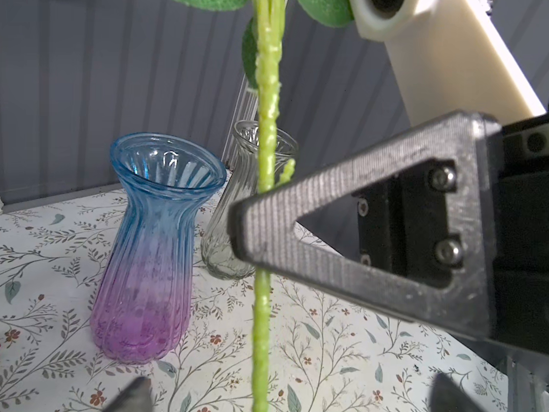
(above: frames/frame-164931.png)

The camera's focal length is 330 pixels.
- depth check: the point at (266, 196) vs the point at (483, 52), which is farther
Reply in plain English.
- When the point at (266, 196) and the point at (483, 52) are compared by camera distance, the farther is the point at (483, 52).
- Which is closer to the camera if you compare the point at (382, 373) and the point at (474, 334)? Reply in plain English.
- Weighing the point at (382, 373) against the point at (474, 334) for camera distance, the nearer is the point at (474, 334).
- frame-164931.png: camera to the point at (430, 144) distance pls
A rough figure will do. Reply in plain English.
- The point at (430, 144) is at a depth of 10 cm.
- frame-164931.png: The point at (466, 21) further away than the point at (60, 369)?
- No.
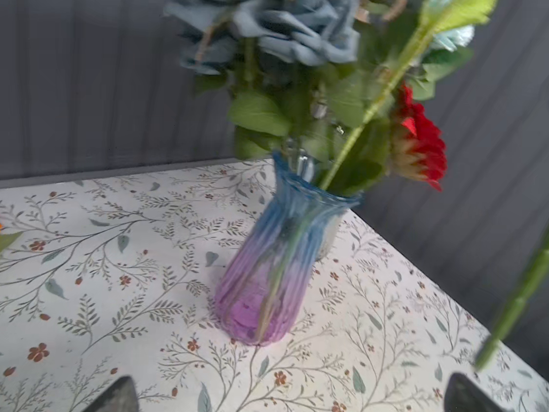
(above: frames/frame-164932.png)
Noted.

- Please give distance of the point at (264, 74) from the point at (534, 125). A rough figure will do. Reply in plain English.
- The distance separating the point at (264, 74) and the point at (534, 125) is roughly 54 cm.
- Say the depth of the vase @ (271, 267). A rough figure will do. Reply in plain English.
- The range from the camera to the vase @ (271, 267) is 34 cm.
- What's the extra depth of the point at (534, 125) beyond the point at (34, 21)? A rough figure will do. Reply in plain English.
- In this image, the point at (534, 125) is behind the point at (34, 21) by roughly 14 cm.
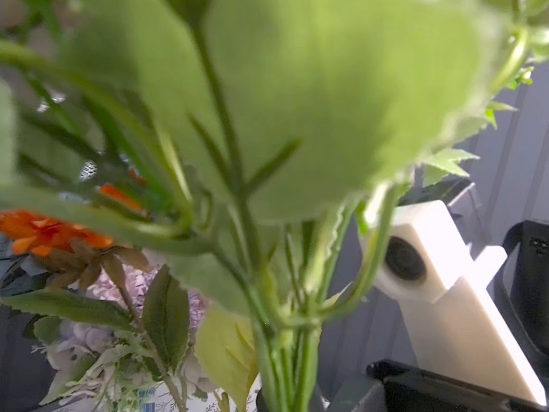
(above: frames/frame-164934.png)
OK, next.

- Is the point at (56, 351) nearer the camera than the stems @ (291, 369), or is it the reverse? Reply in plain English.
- In the depth comparison of the point at (56, 351) and the stems @ (291, 369), the closer one is the stems @ (291, 369).
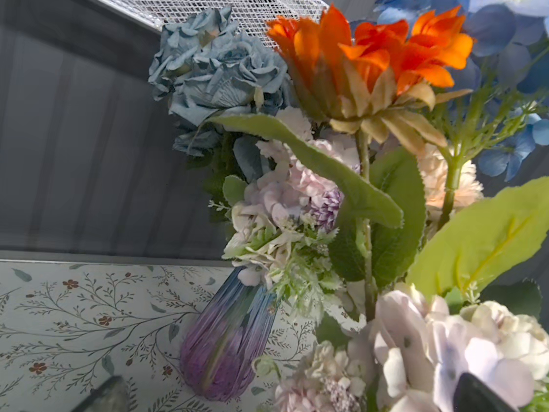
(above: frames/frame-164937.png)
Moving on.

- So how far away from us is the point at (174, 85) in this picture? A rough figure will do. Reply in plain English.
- The camera sees the point at (174, 85) at a depth of 29 cm.
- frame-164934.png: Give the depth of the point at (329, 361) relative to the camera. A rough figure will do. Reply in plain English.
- Seen from the camera, the point at (329, 361) lies at a depth of 80 cm.
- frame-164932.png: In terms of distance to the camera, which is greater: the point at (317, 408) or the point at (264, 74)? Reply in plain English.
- Between the point at (264, 74) and the point at (317, 408), the one that lies farther from the camera is the point at (317, 408).
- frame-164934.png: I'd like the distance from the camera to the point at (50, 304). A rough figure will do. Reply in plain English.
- The point at (50, 304) is at a depth of 18 cm.
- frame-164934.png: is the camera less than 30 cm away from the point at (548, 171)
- No.
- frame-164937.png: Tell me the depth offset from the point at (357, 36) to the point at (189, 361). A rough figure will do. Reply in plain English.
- Seen from the camera, the point at (189, 361) lies further off than the point at (357, 36) by about 30 cm.
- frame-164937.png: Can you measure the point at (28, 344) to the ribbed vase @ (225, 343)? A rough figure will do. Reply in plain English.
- Going straight from the point at (28, 344) to the ribbed vase @ (225, 343) covers 22 cm.
